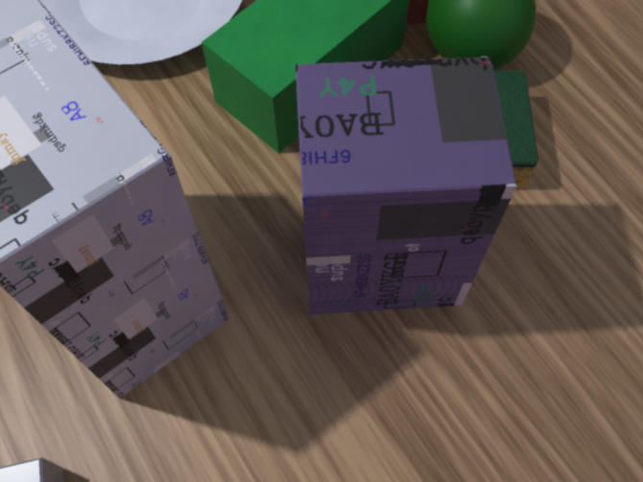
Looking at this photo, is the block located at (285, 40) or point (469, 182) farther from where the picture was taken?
block located at (285, 40)
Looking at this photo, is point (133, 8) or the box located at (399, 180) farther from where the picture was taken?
point (133, 8)
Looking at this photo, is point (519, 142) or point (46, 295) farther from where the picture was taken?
point (519, 142)
